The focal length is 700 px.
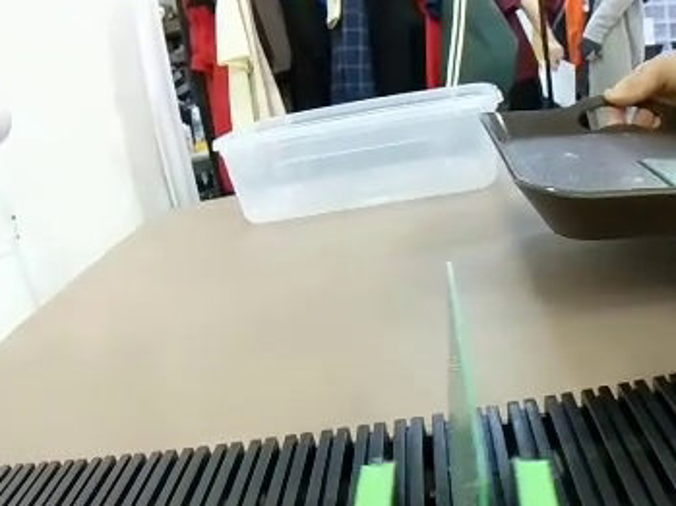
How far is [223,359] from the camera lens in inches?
17.30

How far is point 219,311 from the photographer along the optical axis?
53.6cm

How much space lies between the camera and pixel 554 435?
257 millimetres

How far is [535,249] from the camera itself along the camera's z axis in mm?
532

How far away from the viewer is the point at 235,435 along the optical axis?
0.340 meters

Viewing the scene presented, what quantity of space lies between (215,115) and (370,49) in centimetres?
55.5

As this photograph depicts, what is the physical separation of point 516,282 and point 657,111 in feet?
0.919

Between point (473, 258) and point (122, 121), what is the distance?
1688mm

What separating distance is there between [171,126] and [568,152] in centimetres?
195.1

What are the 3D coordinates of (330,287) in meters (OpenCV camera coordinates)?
(-0.006, 0.027, 0.537)

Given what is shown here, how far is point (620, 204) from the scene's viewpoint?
13.49 inches

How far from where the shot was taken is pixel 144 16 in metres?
2.164

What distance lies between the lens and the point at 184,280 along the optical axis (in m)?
0.645

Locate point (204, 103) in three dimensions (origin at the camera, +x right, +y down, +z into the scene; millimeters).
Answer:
(-430, -472, 2164)

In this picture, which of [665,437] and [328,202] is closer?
[665,437]

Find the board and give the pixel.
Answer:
(458, 448)

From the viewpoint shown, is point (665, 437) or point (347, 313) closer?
point (665, 437)

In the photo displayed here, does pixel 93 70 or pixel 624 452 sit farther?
pixel 93 70
